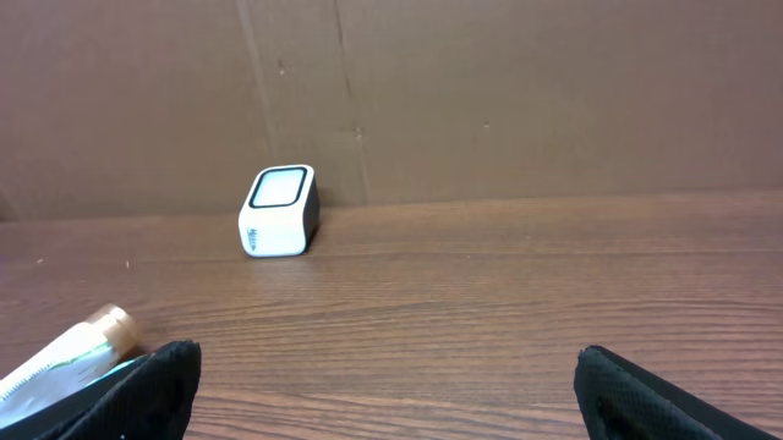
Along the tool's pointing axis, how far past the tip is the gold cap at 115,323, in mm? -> 211
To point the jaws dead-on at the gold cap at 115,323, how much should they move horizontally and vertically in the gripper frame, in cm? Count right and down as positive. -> [-24.9, 16.4]
